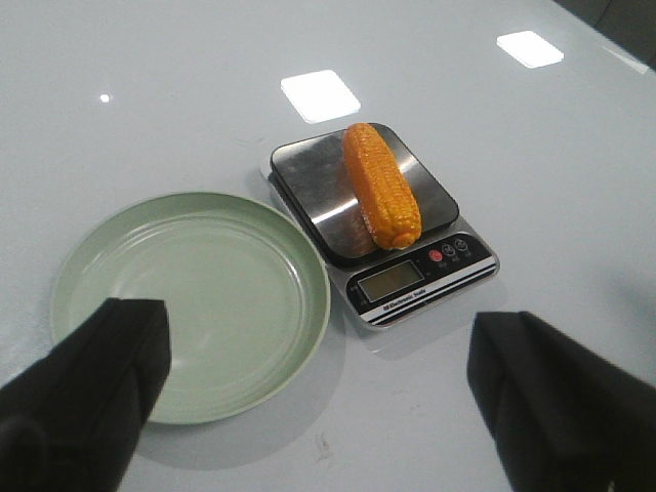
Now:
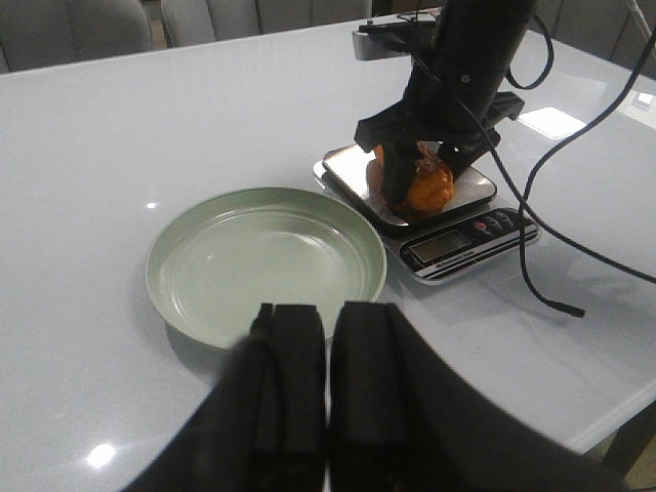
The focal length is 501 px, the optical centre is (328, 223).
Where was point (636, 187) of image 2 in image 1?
[602, 204]
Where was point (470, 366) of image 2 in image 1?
[407, 428]
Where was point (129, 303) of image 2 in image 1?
[33, 336]
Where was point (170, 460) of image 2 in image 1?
on the gripper
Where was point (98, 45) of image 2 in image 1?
out of view
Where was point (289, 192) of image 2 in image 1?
[229, 198]
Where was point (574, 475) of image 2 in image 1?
on the gripper
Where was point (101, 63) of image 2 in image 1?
out of view
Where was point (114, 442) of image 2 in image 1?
out of view
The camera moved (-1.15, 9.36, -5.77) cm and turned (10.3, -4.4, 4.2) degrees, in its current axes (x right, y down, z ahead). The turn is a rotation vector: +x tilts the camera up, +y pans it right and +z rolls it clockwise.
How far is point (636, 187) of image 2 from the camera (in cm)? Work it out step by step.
Match in image 1: (602, 204)
Lens distortion: small
With the camera's turn undone = (602, 204) rotated by (-10.3, 4.4, -4.2) degrees = (657, 273)
Disparity in y = 273 − 187 = 86 px
Pixels from centre = 273 − 223 = 50 px
Depth = (focal length × move down − pixels from centre × move ahead) ÷ disparity = (501 × 9.36 − 50 × (-5.77)) ÷ 86 = (4689.36 − (-288.5)) ÷ 86 = 4977.86 ÷ 86 = 57.9 cm
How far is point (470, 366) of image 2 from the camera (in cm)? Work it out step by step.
Match in image 1: (407, 428)
Lens distortion: small
With the camera's turn undone = (407, 428) rotated by (-10.3, 4.4, -4.2) degrees = (477, 539)
Disparity in y = 539 − 366 = 173 px
Pixels from centre = 539 − 223 = 316 px
Depth = (focal length × move down − pixels from centre × move ahead) ÷ disparity = (501 × 9.36 − 316 × (-5.77)) ÷ 173 = (4689.36 − (-1823.32)) ÷ 173 = 6512.68 ÷ 173 = 37.6 cm
